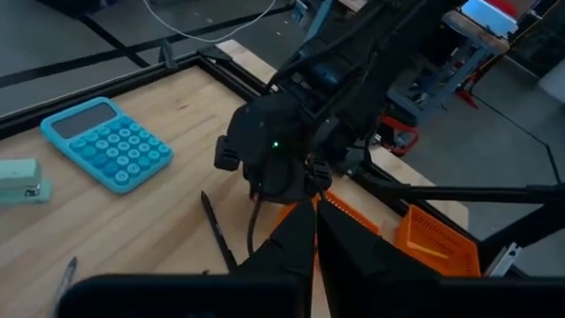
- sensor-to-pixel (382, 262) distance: 6.3 cm
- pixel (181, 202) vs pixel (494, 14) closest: pixel (181, 202)
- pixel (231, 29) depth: 274.2 cm
